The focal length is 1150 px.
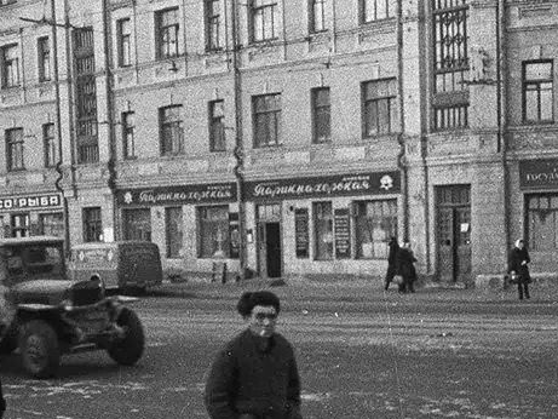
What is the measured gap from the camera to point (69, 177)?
44.7 meters

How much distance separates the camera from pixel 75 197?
4477 cm

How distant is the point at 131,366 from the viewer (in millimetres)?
16398

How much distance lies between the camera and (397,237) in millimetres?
33865

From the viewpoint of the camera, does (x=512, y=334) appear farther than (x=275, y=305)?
Yes

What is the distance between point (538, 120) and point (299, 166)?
8659 millimetres

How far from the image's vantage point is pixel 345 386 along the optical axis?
13449mm

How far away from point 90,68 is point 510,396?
33520 mm

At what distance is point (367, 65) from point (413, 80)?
1858 mm

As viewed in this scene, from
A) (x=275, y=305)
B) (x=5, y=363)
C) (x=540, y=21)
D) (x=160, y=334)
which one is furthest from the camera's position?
(x=540, y=21)

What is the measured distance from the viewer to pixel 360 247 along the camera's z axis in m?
35.3

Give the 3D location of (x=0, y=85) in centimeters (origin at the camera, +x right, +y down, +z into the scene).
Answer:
(-1037, -460, 4628)

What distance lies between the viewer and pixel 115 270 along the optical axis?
36.4 meters

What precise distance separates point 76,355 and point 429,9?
1932 centimetres

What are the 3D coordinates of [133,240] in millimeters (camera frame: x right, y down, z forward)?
(-4898, 1104, 40823)

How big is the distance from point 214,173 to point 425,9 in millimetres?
10118

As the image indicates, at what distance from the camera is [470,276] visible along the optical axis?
32.1 m

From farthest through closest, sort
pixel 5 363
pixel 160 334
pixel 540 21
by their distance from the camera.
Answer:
pixel 540 21
pixel 160 334
pixel 5 363

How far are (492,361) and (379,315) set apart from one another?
27.1 feet

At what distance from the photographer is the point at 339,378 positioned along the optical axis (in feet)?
46.5

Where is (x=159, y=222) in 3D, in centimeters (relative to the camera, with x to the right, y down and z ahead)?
(-414, 49, 4184)

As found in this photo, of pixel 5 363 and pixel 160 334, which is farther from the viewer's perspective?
pixel 160 334
